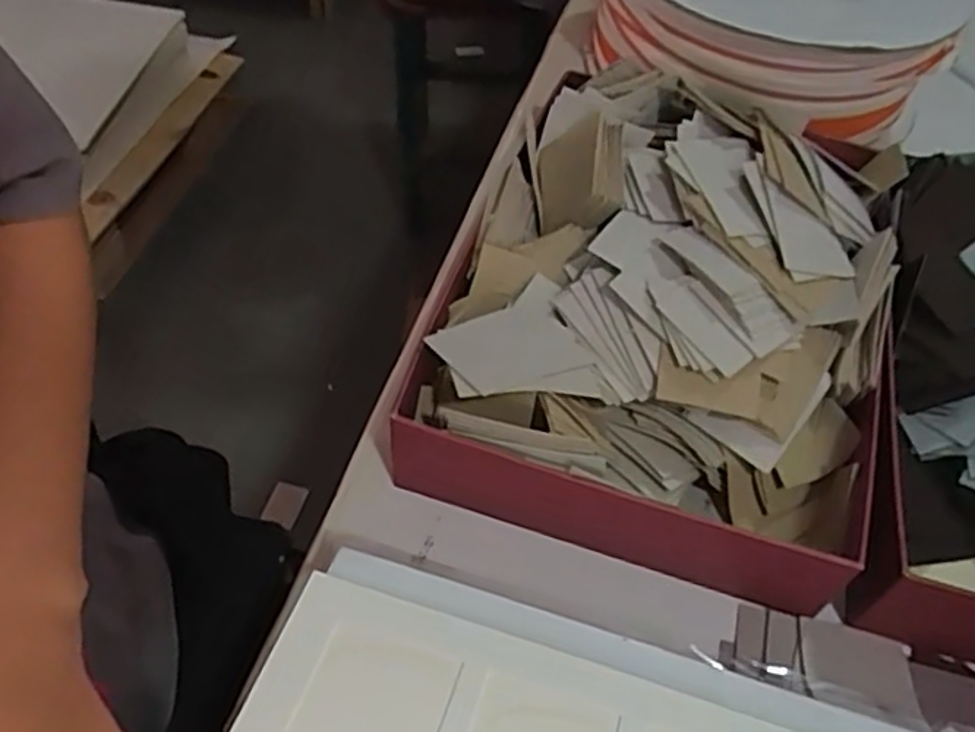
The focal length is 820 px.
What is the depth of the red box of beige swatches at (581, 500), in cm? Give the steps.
Endpoints: (409, 363), (869, 522)
Physical span ≈ 25.6 cm
Apparent span = √((869 - 409)² + (522 - 363)²) = 487 px
Depth = focal length · physical span / apparent span = 820 · 25.6 / 487 = 43.1 cm
